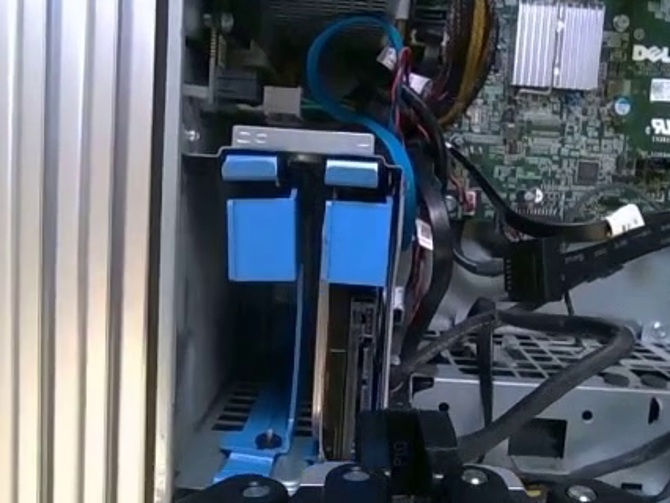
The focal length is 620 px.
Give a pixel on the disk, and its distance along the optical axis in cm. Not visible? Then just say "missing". x=354, y=362, 20.6 centimeters
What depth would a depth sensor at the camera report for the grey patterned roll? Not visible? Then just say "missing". missing
